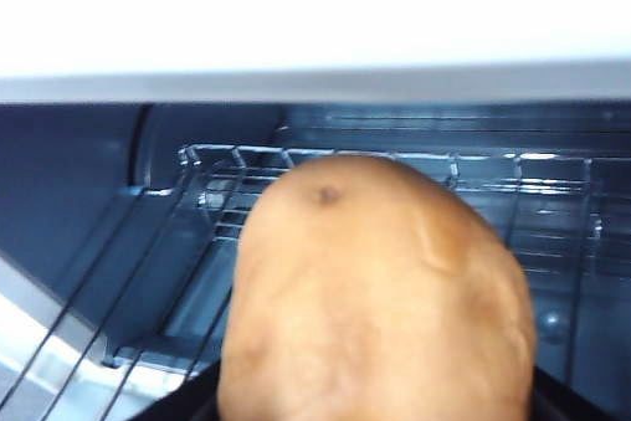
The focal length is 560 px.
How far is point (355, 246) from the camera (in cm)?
8.6
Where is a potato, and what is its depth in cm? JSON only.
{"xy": [375, 378], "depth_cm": 8.1}
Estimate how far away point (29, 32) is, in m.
0.08
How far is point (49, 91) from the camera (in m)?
0.09
